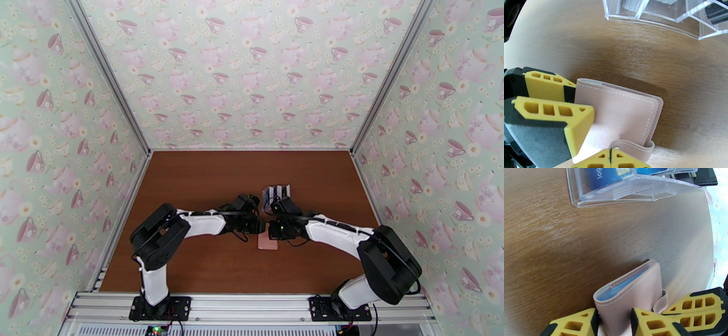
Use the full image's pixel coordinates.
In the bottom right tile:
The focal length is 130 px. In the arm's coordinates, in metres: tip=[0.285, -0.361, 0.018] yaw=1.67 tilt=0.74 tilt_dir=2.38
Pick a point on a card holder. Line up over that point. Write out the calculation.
Card holder: at (634, 293)
Where the gripper would land: (619, 310)
Offset right in the picture ~ 0.008 m
Offset up in the picture ~ 0.015 m
Picture right, in the arm's axes = (cos(yaw), sin(yaw)) = (cos(1.67), sin(1.67)) = (-0.099, 0.995)
Picture up, in the arm's axes = (-sin(yaw), cos(yaw)) = (-0.995, -0.099)
Move = offset right * picture right + offset up * picture up = 0.008 * (-0.099, 0.995) + 0.015 * (-0.995, -0.099) = (-0.016, 0.006) m
New position = tip + move = (0.285, -0.361) + (-0.016, 0.006) = (0.269, -0.355) m
Length of the move = sqrt((-0.016)**2 + 0.006**2) = 0.017 m
Lined up before the move (within 0.02 m)? 0.017 < 0.02, so yes
